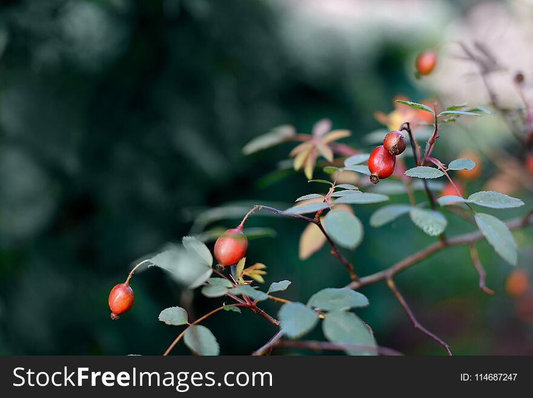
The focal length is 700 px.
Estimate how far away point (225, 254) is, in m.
0.29
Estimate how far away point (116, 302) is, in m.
0.30
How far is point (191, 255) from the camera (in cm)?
28.5
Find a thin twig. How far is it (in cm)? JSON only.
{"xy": [334, 346], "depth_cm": 25.4}
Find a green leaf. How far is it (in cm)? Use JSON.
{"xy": [337, 299], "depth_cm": 27.0}
